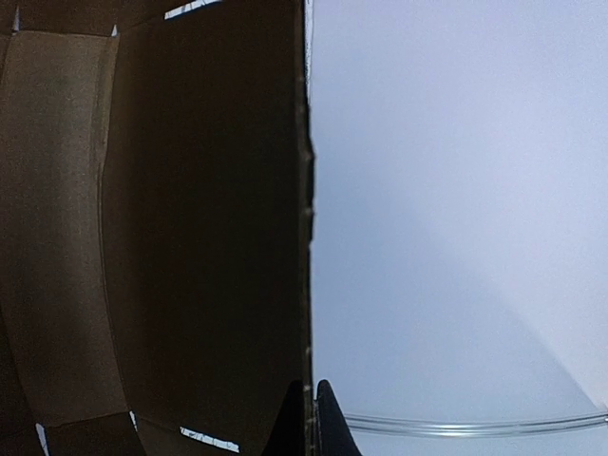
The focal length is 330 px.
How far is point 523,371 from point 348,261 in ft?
1.704

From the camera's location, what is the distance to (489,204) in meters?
0.569

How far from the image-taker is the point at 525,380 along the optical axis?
601mm

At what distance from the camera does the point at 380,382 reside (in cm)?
68.7

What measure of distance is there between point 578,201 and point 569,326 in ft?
0.954

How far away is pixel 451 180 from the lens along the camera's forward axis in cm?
58.0

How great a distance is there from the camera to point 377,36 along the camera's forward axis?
561 mm

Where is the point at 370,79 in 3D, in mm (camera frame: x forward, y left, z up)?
(582, -128, 287)

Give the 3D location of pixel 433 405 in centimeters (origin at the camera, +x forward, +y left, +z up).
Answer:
(66.7, -31.4, -43.8)

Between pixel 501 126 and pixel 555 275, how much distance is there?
34.2 centimetres

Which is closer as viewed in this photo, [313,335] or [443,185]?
[443,185]

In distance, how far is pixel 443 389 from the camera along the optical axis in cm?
65.4

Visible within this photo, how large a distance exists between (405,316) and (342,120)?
0.424 metres

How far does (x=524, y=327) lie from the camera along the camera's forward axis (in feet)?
1.922

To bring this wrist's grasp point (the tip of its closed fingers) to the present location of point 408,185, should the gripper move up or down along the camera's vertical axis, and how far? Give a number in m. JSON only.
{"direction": "up", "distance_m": 0.130}

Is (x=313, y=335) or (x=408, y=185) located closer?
(x=408, y=185)

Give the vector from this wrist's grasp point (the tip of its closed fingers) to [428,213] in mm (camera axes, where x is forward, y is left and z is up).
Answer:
(508, -240, 77)

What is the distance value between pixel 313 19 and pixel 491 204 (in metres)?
0.524

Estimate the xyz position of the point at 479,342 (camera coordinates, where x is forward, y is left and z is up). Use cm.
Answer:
(61.7, -38.6, -25.9)

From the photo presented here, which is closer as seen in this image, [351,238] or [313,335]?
[351,238]

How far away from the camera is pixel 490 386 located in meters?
0.625

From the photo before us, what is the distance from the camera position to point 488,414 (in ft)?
2.090

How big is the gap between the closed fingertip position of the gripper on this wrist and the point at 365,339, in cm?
63.0

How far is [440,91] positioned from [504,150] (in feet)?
0.566
